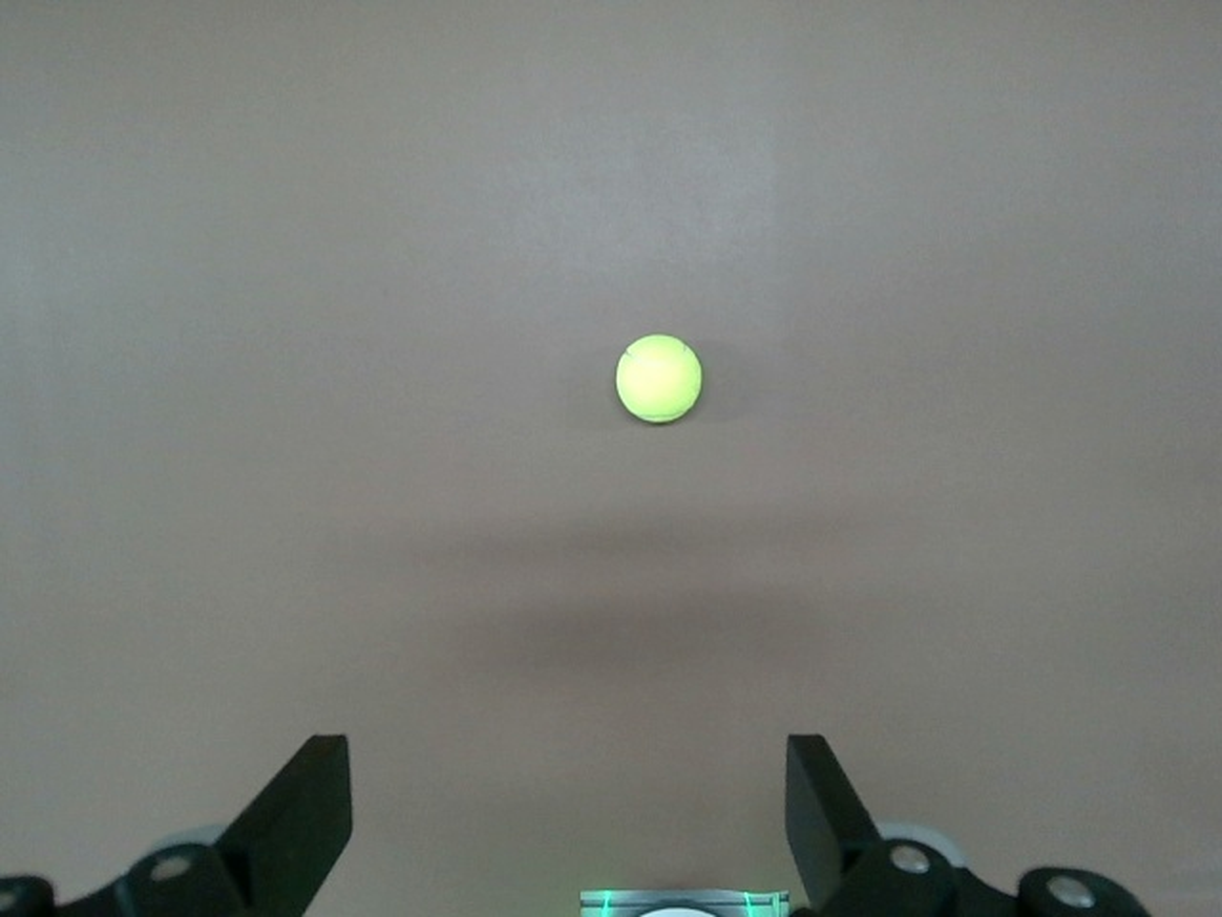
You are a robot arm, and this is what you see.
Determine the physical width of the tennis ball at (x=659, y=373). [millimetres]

64 mm

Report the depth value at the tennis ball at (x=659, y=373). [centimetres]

55.5 cm

